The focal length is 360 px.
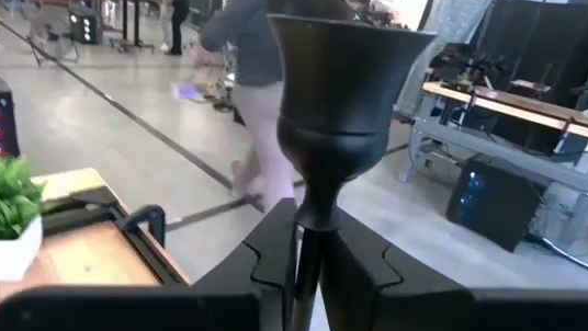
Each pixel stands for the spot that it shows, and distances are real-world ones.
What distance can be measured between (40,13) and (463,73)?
5330 mm

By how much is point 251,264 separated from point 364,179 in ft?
9.613

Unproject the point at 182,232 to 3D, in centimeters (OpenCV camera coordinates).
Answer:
(-60.4, 36.4, 190.6)

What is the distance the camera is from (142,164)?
2.508m

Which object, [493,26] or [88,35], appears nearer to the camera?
[493,26]

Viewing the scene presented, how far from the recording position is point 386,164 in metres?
3.285

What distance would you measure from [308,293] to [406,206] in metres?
2.654

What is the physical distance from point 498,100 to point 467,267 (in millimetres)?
1151

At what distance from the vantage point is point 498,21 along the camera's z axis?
3333mm

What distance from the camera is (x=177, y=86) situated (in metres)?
4.535

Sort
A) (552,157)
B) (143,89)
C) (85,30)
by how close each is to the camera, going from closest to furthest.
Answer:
(552,157) < (143,89) < (85,30)

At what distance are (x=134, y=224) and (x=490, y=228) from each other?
7.871 feet

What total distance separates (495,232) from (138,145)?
264.9cm

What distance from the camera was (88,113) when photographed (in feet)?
10.540

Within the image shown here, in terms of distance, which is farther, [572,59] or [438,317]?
[572,59]

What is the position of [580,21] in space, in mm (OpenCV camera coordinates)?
(2244, -1132, 2868)

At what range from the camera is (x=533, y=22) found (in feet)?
10.280

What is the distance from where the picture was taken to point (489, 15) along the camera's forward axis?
3364mm

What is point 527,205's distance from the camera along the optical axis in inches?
87.73

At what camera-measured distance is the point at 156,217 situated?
576 mm

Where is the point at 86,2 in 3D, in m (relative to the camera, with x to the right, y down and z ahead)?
(-3.003, -2.351, 4.876)

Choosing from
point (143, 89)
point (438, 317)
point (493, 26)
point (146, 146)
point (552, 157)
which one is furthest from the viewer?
point (143, 89)

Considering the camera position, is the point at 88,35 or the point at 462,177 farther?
the point at 88,35
